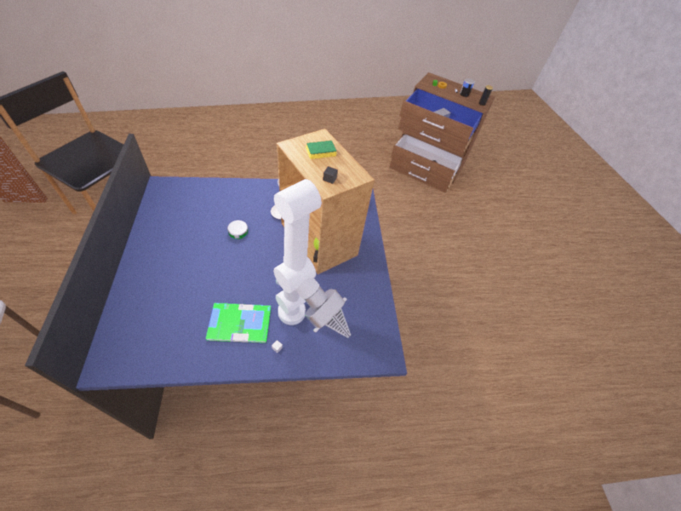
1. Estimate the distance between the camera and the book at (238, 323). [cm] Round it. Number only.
133
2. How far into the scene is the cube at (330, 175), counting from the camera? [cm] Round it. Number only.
118
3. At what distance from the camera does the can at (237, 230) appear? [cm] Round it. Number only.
156
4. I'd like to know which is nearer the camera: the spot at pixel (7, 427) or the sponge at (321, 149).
sponge at (321, 149)
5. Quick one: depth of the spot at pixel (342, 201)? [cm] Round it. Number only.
123
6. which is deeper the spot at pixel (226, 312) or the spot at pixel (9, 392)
spot at pixel (9, 392)
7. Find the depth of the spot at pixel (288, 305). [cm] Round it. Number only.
125
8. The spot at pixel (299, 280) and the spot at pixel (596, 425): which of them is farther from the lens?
spot at pixel (596, 425)
